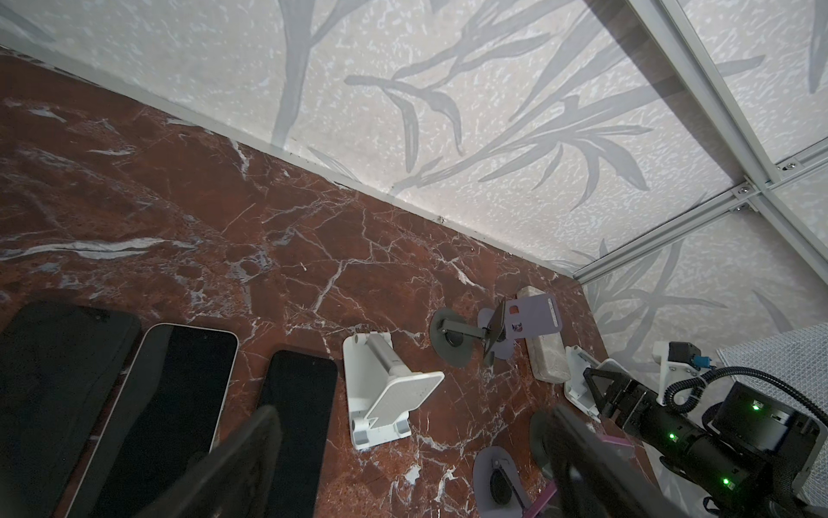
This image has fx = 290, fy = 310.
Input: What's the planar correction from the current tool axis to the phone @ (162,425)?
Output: left: 19.7 cm; down: 12.5 cm
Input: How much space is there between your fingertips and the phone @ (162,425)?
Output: 24.8 cm
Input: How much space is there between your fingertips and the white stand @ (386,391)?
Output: 17.2 cm
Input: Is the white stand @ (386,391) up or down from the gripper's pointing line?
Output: down
